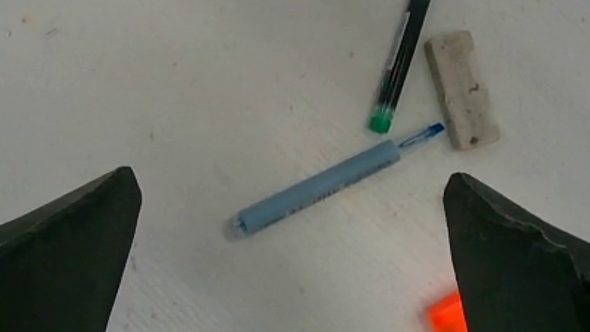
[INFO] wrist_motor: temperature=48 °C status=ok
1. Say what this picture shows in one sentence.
Two pens, a greyish eraser-like block and part of an orange object lie on a pale surface, with dark gripper fingers at the sides.
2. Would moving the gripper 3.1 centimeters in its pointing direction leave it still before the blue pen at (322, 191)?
Yes.
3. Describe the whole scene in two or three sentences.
A pale, slightly marked surface is seen from above between two dark gripper fingers. A grey-blue pen lies diagonally near the middle, with a dark green-tipped pen and a worn greyish block above and to its right. Part of a bright orange object shows at the bottom right.
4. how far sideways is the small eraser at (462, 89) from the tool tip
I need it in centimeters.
right by 7.3
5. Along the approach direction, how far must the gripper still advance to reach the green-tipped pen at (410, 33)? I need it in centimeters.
12.4
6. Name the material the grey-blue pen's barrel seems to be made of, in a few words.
Probably plastic
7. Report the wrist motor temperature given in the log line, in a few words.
48 °C
